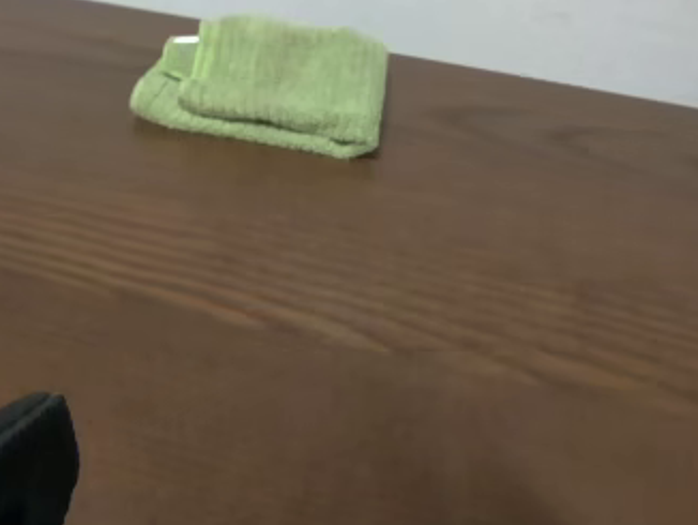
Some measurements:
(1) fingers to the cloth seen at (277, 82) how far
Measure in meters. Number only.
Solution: 0.409
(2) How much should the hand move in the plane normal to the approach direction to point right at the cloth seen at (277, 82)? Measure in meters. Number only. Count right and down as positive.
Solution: (-0.078, 0.074)
